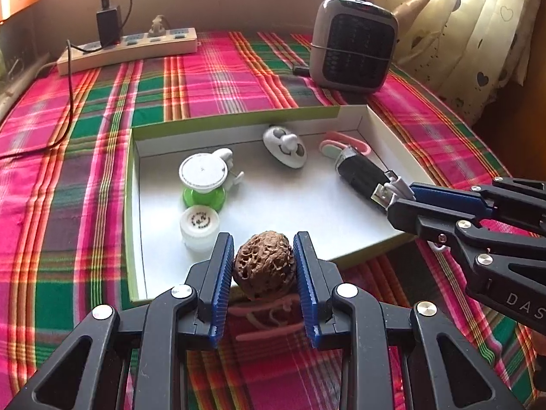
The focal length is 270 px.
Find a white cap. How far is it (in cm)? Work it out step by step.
Position in the image: (200, 224)
Opposite edges: (198, 252), (200, 205)
Size in the image = √((200 - 198)² + (252 - 205)²) = 47 px
Physical size ≈ 3.1 cm
Distance = focal length · physical size / size in the image = 270 · 3.1 / 47 = 17.8 cm
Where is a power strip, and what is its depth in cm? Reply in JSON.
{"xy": [128, 49], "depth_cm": 36.2}
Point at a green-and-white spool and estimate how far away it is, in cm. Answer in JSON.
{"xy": [202, 181], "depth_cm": 17.6}
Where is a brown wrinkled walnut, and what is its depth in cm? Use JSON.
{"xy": [264, 263], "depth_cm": 9.9}
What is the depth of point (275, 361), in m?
0.130
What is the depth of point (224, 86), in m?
0.328
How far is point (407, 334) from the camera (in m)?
0.061
